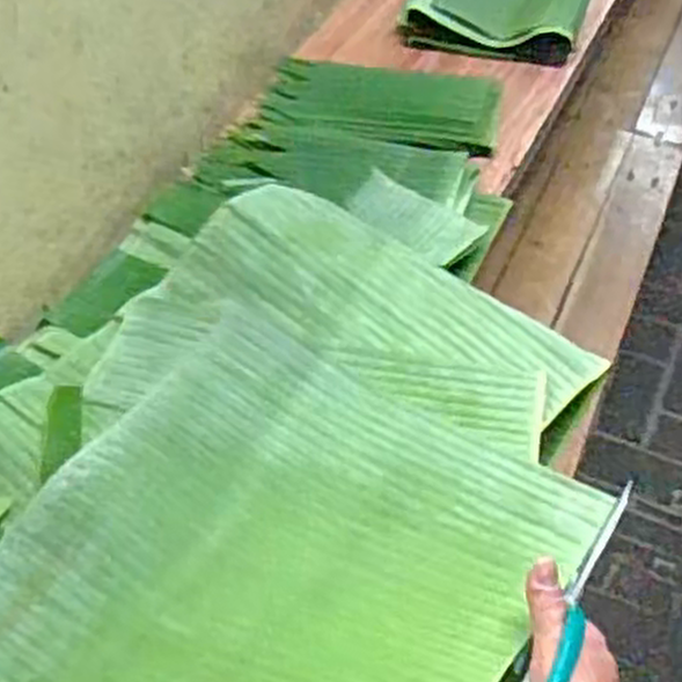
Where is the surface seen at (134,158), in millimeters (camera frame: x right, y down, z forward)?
(-190, -169, 858)

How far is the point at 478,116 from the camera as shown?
931mm

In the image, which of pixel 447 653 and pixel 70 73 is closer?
pixel 447 653

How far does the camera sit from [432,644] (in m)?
0.548

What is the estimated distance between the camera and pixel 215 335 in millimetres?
769

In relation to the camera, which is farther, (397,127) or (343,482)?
(397,127)

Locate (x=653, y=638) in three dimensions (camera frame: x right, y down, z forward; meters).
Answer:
(0.478, 0.455, 1.378)

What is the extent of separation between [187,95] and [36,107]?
20.8 cm

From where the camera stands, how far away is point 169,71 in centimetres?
86.5

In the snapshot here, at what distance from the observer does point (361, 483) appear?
25.87 inches

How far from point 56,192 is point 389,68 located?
41.1 cm

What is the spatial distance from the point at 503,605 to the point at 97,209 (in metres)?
0.505

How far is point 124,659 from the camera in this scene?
1.891 ft

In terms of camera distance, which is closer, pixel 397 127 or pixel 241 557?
pixel 241 557

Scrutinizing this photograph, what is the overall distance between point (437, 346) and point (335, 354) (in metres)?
0.082

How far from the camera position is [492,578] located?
57.9cm

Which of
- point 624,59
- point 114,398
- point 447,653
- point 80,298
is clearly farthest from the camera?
point 624,59

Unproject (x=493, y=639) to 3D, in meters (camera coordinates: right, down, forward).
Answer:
(0.091, 0.178, 0.541)

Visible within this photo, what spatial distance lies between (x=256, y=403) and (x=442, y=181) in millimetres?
307

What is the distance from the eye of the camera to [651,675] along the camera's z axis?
4.400ft

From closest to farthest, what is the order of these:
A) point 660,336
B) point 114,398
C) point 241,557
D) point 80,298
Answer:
point 241,557 < point 114,398 < point 80,298 < point 660,336

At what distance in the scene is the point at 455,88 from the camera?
975 mm

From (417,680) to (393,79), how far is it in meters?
0.668
